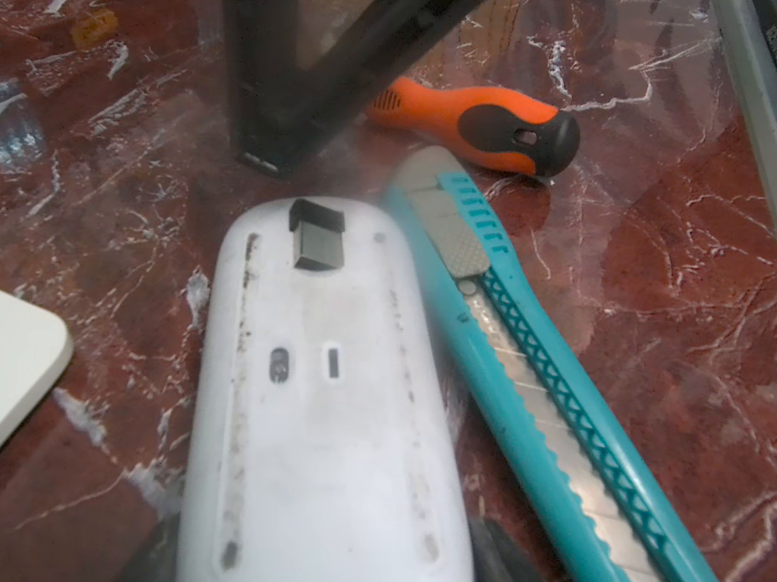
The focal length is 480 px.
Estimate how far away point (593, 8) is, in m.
0.289
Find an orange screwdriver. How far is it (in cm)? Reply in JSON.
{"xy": [489, 124], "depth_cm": 17.2}
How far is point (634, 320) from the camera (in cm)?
14.1
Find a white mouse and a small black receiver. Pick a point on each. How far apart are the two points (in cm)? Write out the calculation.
White mouse: at (322, 473), depth ≈ 8.6 cm
Small black receiver: at (319, 236), depth ≈ 12.2 cm
Offset in the image plane ≈ 4.2 cm
Depth offset = 12.2 − 8.6 = 3.6 cm
Straight-line distance = √(offset in the image plane² + depth offset²) = √(4.2² + 3.6²) = 5.5 cm
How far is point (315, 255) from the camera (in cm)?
11.7
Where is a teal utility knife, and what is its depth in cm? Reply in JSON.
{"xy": [562, 434], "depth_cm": 11.1}
